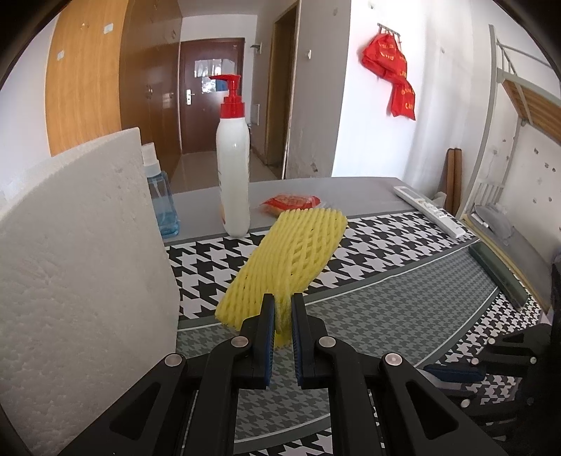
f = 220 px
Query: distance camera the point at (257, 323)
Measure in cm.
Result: Its depth is about 9.5 centimeters.
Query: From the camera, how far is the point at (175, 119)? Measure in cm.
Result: Roughly 256.9 centimeters.
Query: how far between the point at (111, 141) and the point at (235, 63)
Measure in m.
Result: Just about 3.775 meters.
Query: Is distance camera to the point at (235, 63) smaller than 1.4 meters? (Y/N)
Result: N.
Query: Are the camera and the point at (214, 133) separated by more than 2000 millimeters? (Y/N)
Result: Y.
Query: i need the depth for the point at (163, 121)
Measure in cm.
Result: Roughly 184.0 centimeters from the viewpoint.
